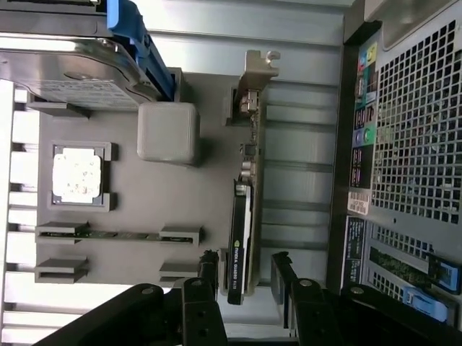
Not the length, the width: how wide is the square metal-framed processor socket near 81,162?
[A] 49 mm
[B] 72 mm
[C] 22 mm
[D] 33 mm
[A] 49 mm
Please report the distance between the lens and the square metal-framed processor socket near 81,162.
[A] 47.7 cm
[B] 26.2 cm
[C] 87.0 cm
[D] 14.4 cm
[B] 26.2 cm
